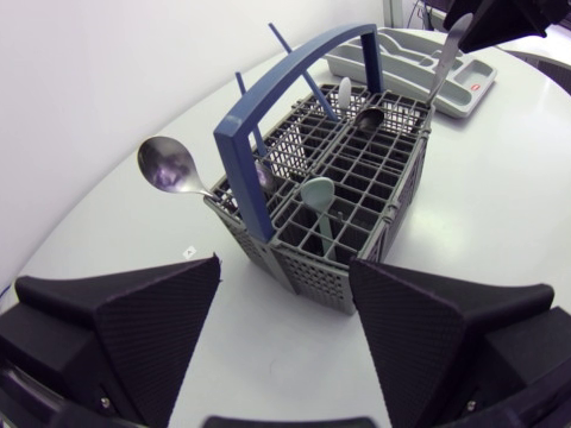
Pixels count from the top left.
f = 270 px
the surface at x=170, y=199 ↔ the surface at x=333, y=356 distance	34.9 cm
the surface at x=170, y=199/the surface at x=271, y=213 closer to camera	the surface at x=271, y=213
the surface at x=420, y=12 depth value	100.3 cm
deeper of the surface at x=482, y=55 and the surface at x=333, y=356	the surface at x=482, y=55
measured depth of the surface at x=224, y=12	55.6 cm
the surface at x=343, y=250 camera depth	17.5 cm
